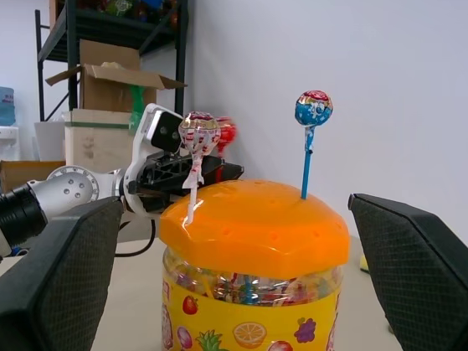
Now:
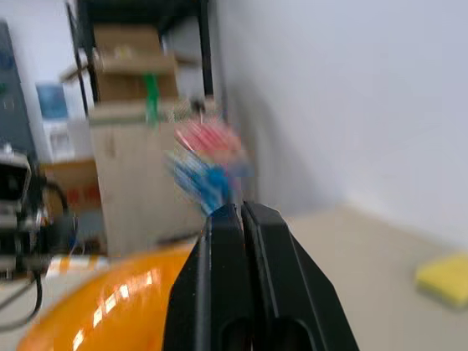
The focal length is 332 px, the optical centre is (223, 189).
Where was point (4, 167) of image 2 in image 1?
moved
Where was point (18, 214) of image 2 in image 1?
moved
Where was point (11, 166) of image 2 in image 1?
moved
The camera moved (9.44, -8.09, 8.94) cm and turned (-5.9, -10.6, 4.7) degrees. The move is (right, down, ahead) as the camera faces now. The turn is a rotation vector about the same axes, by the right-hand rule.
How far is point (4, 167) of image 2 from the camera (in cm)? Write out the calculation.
In image 1: it moved, so can't triangulate
Estimated depth ≈ 26.1 cm
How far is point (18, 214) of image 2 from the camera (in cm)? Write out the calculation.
In image 1: it moved, so can't triangulate
Estimated depth ≈ 26.9 cm
